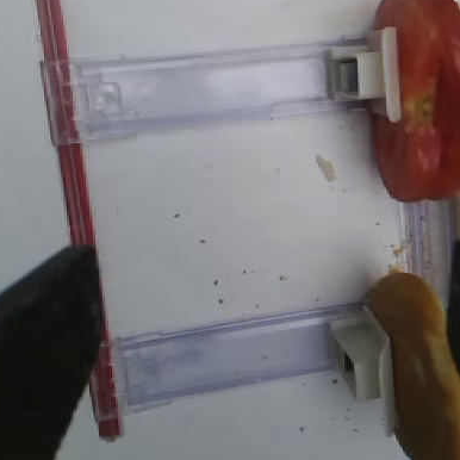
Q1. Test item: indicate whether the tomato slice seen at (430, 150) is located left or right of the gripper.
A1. Right, judging by the image.

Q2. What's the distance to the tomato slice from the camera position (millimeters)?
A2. 243 mm, roughly.

